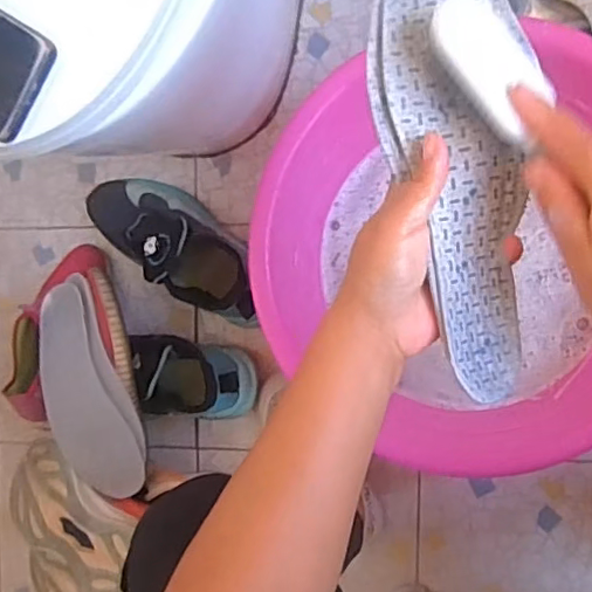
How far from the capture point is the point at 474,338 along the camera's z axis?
0.381m

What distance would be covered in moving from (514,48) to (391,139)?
0.076 m

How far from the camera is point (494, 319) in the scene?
0.390 m

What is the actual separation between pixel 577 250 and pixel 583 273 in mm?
12

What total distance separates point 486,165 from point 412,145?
45mm

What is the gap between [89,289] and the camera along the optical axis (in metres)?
0.795

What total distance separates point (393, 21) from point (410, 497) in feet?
2.035

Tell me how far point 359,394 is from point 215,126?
398mm

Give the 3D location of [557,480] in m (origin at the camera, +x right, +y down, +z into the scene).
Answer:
(0.330, 0.234, 0.780)

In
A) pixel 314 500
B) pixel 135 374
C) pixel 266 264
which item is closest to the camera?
pixel 314 500

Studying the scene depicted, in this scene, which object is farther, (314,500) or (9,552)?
(9,552)

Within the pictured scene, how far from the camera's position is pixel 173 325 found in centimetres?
90.5

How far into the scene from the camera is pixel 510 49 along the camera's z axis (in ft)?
1.122

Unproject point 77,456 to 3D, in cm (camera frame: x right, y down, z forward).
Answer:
(-25.3, 19.3, 77.3)

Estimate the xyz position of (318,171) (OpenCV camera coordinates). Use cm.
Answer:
(2.9, -13.5, 75.7)

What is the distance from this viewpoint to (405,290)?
35.5cm

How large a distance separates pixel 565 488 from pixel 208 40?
2.109 feet

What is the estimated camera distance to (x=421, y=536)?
0.818 meters

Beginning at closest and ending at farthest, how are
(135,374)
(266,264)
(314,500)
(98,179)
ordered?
(314,500) < (266,264) < (135,374) < (98,179)

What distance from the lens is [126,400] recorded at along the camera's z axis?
777 millimetres

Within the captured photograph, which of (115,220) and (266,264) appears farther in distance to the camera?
(115,220)

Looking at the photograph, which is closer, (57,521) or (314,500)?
(314,500)

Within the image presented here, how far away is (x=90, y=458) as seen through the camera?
0.770 metres
